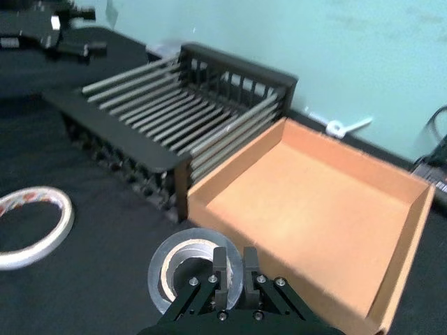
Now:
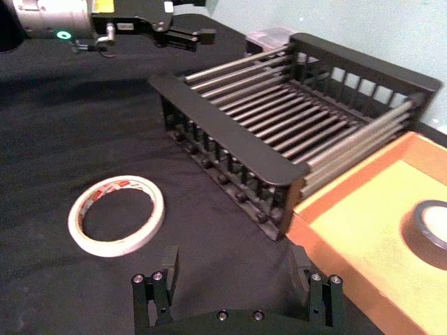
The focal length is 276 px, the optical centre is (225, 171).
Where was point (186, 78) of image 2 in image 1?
[83, 90]
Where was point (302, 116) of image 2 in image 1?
[200, 115]
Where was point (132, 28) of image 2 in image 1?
[17, 45]
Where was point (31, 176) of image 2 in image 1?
out of view
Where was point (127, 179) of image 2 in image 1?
[32, 192]
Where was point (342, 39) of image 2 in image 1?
[229, 45]
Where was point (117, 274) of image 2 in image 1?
[28, 280]
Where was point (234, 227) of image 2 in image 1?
[141, 218]
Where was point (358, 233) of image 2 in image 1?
[247, 205]
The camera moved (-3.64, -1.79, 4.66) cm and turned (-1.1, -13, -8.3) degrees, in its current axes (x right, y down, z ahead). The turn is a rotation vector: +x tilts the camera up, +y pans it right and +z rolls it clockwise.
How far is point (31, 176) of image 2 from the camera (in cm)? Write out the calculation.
Same point in image 1: out of view, so can't triangulate
Estimated depth ≈ 32.0 cm
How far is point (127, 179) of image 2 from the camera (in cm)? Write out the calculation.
Same point in image 1: (32, 192)
Lens distortion: small
Without the rotation = (32, 192) rotated by (1.1, 13, 8.3) degrees = (113, 164)
Shift in y = 164 − 179 = -15 px
Pixels from centre = 164 − 171 = -7 px
Depth = (focal length × move down − pixels from centre × move ahead) / shift = (276 × (-1.79) − (-7) × 4.66) / (-15) = (-494.04 − (-32.62)) / (-15) = -461.42 / (-15) = 30.8 cm
